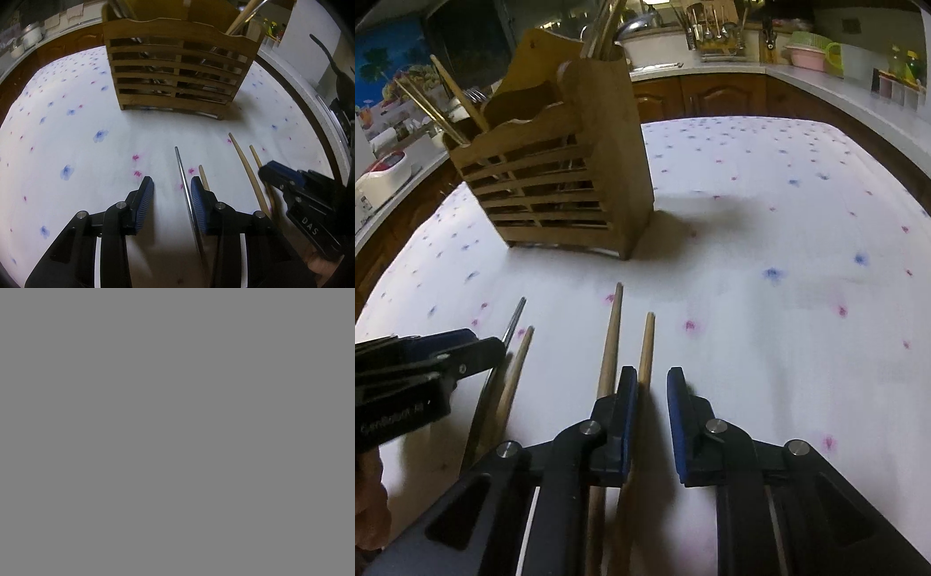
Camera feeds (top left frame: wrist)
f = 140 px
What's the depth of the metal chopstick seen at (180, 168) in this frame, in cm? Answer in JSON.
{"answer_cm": 13.6}
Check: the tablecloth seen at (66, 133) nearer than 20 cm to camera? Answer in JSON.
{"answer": true}
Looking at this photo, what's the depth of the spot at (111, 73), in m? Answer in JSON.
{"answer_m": 0.123}
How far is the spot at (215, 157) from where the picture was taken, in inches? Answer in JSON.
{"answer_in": 5.8}
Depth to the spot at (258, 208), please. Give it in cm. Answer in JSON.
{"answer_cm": 11.9}
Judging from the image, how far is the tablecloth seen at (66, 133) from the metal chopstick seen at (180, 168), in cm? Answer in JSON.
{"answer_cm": 15.1}
